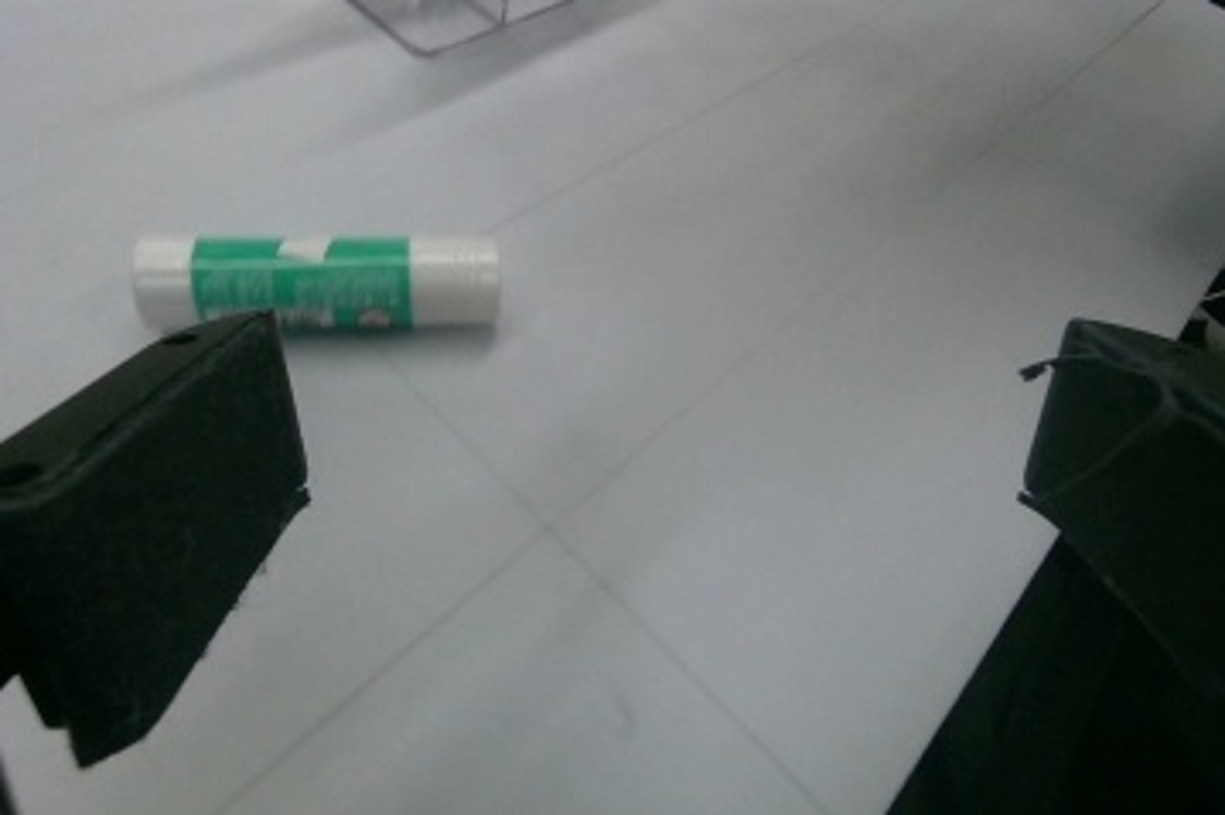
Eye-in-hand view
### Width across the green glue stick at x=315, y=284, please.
I'd put it at 1.0in.

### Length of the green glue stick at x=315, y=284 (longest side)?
Around 3.7in long.

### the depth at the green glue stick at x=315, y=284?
That's 7.9in.

